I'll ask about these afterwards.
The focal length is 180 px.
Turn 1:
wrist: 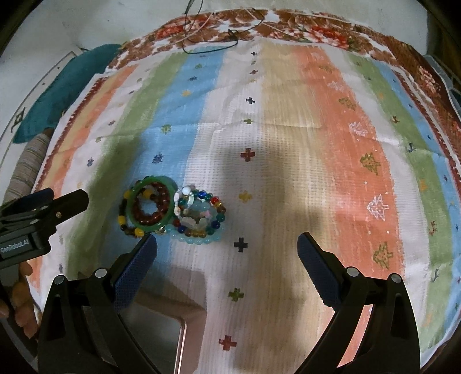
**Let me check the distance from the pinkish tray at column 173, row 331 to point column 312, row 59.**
The 3D distance between the pinkish tray at column 173, row 331 and point column 312, row 59 comes to 57.5 centimeters.

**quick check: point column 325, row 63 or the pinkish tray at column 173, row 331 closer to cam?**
For point column 325, row 63 versus the pinkish tray at column 173, row 331, closer to the camera is the pinkish tray at column 173, row 331.

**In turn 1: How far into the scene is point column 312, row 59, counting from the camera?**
The depth at point column 312, row 59 is 34.1 centimeters.

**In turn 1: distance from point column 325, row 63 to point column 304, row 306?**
The distance of point column 325, row 63 from point column 304, row 306 is about 52.5 centimeters.

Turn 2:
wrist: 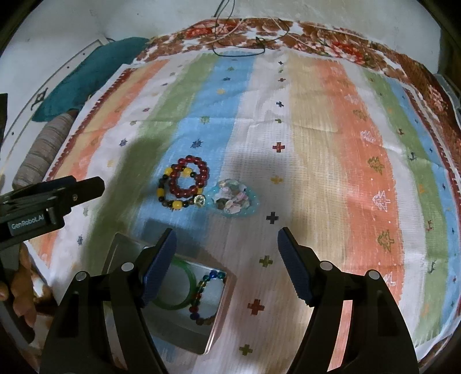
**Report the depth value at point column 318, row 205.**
Seen from the camera, point column 318, row 205 lies at a depth of 22.3 centimeters.

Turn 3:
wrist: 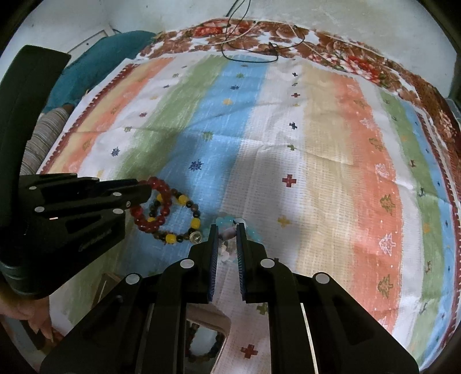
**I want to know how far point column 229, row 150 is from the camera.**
From the lens, point column 229, row 150 is about 27.7 centimeters away.

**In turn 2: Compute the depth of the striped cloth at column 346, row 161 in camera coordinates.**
The striped cloth at column 346, row 161 sits 24.6 centimeters from the camera.

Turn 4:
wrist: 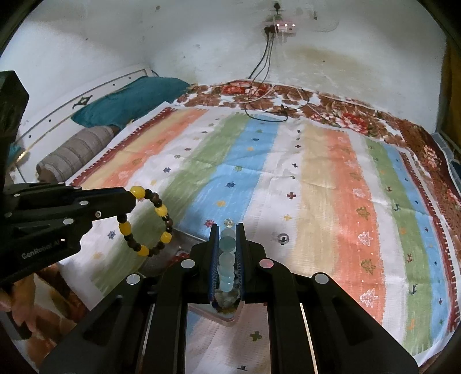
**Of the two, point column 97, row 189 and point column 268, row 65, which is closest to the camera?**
Of point column 97, row 189 and point column 268, row 65, the one in front from the camera's view is point column 97, row 189.

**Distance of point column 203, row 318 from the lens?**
Seen from the camera, point column 203, row 318 lies at a depth of 20.1 centimeters.

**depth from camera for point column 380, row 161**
From the look of it, point column 380, row 161 is 47.4 centimeters from the camera.

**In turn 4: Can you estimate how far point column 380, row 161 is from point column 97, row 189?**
Between point column 97, row 189 and point column 380, row 161, the distance is 76.0 centimeters.

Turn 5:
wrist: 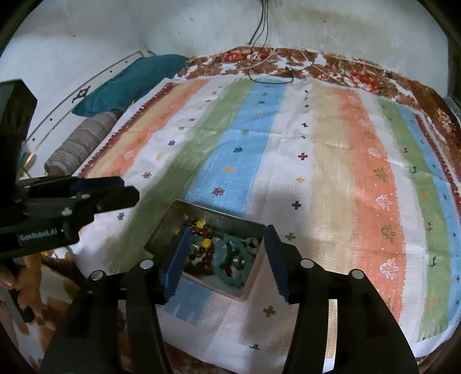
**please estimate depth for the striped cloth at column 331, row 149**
The distance between the lens and the striped cloth at column 331, row 149 is 33.8 centimeters.

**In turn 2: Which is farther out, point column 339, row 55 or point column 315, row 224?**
From the camera's viewpoint, the farther of point column 339, row 55 and point column 315, row 224 is point column 339, row 55.

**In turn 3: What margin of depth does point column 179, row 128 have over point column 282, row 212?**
From the camera, point column 179, row 128 is more distant than point column 282, row 212 by 9.2 centimeters.

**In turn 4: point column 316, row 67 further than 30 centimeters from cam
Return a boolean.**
true

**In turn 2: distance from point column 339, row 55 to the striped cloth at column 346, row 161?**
Point column 339, row 55 and the striped cloth at column 346, row 161 sit about 55.0 centimeters from each other.

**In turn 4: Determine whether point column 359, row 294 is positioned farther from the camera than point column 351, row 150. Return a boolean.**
false

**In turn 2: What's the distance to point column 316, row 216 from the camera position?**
The distance between the camera and point column 316, row 216 comes out to 21.7 centimeters.

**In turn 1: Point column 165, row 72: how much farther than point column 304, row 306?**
Measured from the camera, point column 165, row 72 sits behind point column 304, row 306 by 24.8 centimeters.

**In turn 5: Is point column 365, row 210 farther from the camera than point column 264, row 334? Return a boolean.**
true

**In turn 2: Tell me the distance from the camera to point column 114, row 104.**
Point column 114, row 104 has a depth from the camera of 44.6 centimeters.

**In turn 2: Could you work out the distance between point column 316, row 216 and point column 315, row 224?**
The distance from point column 316, row 216 to point column 315, row 224 is 1.3 centimeters.

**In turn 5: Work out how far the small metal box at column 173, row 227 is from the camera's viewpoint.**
The photo places the small metal box at column 173, row 227 at a depth of 25.8 centimeters.

